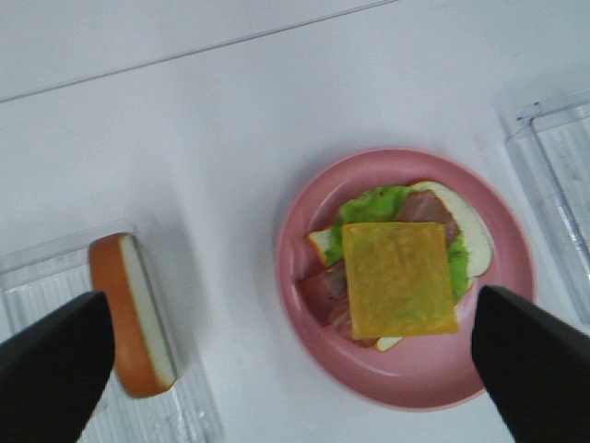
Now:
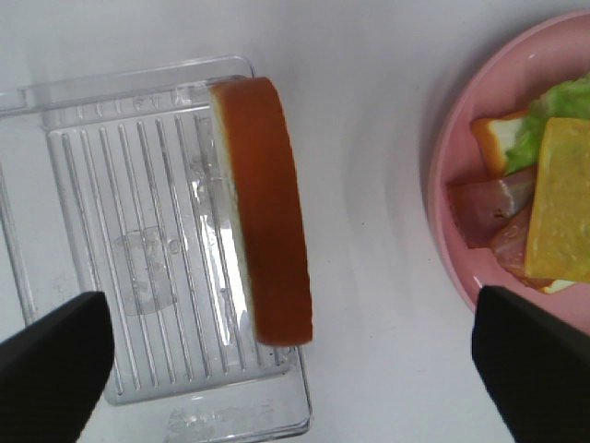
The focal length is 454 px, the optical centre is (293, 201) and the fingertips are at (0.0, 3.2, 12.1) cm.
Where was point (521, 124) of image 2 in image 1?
[330, 231]
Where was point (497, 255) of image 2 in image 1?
[335, 327]
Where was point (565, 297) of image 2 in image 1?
[396, 351]
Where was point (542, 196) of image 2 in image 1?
[353, 278]
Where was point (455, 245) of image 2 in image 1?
[309, 326]
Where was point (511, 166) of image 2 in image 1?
[329, 261]
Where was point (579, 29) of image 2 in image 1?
[359, 165]
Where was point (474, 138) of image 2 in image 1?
[310, 247]
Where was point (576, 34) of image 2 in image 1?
[359, 168]
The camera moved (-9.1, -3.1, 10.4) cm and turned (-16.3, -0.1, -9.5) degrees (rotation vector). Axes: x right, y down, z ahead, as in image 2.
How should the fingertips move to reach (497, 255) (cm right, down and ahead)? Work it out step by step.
In image 1: (335, 327)
Lens distortion: small
With the camera's turn undone = (335, 327) rotated by (16.3, 0.1, 9.5) degrees = (324, 200)
Disparity in x = 324 − 497 = -173 px
Pixels from centre = 324 − 293 = 31 px
Depth = (focal length × move right − pixels from centre × move ahead) ÷ disparity = (454 × (-9.1) − 31 × 10.4) ÷ (-173) = (-4131.4 − 322.4) ÷ (-173) = -4453.8 ÷ (-173) = 25.7 cm
Right of the camera ≈ 11.4 cm
Down from the camera ≈ 3.0 cm
From the fingertips = (right, down, depth) − fingertips = (11.4, 3.0, 25.7) − (0.0, 3.2, 12.1) = (11.4, -0.2, 13.6) cm
Between the fingers? no
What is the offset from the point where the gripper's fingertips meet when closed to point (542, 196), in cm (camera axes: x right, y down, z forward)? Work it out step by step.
In image 1: (353, 278)
Lens distortion: small
With the camera's turn undone = (353, 278) rotated by (16.3, 0.1, 9.5) degrees = (350, 157)
Disparity in x = 350 − 542 = -192 px
Pixels from centre = 350 − 293 = 57 px
Depth = (focal length × move right − pixels from centre × move ahead) ÷ disparity = (454 × (-9.1) − 57 × 10.4) ÷ (-192) = (-4131.4 − 592.8) ÷ (-192) = -4724.2 ÷ (-192) = 24.6 cm
Right of the camera ≈ 13.3 cm
Down from the camera ≈ -0.3 cm
From the fingertips = (right, down, depth) − fingertips = (13.3, -0.3, 24.6) − (0.0, 3.2, 12.1) = (13.3, -3.5, 12.5) cm
Between the fingers? no
